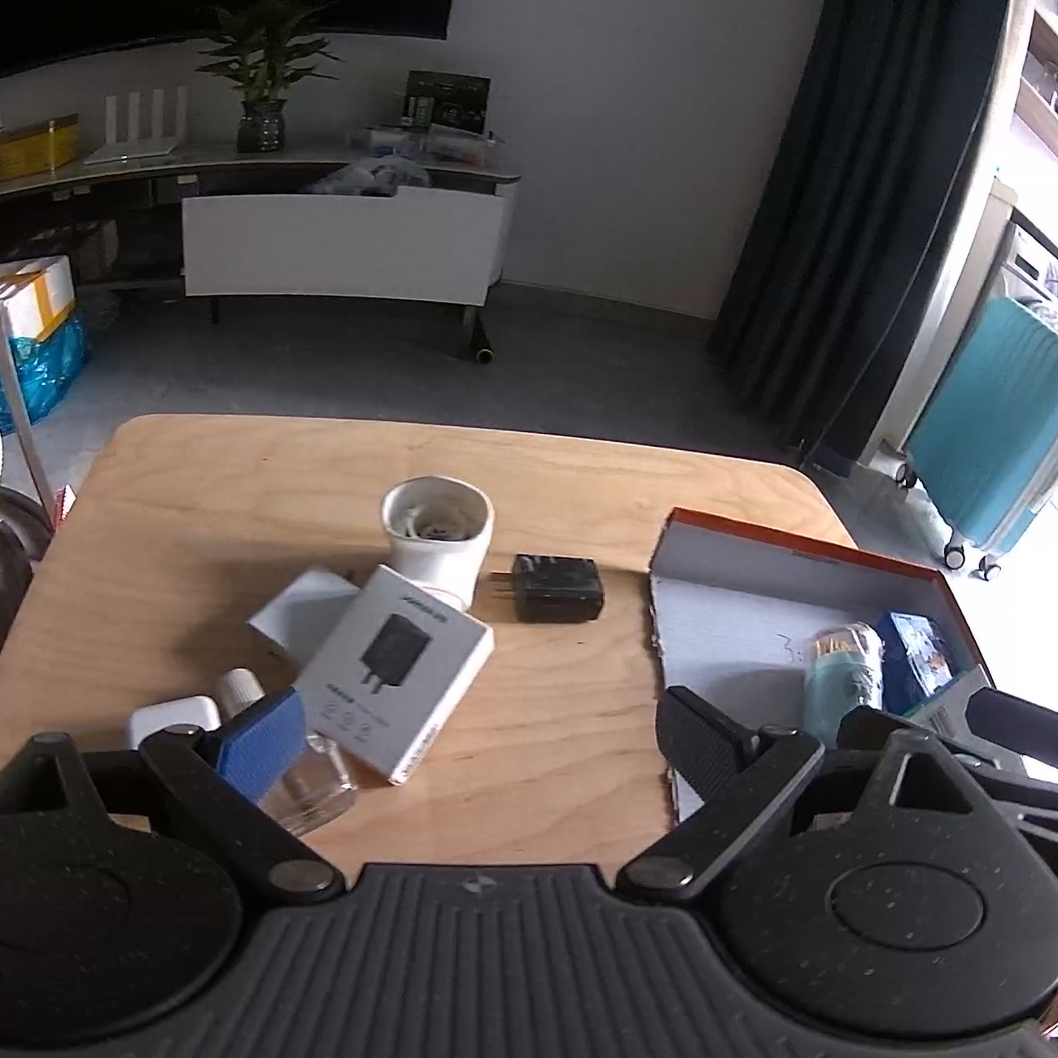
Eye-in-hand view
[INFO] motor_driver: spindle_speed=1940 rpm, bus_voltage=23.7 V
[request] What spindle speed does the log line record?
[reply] 1940 rpm.
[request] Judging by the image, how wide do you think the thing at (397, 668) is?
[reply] The thing at (397, 668) is approximately 61 millimetres in width.
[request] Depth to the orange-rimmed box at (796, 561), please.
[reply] The camera is separated from the orange-rimmed box at (796, 561) by 350 millimetres.
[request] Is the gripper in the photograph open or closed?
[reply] It is open.
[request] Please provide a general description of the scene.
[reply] A black gripper is positioned over a light wooden table holding several small items, including a white box with a picture of a plug, a black power adapter, a white cup-like object and a shallow open box containing other items. Behind the table are a low cabinet with a potted plant on top, a long dark curtain and a teal suitcase.
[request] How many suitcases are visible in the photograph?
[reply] One.
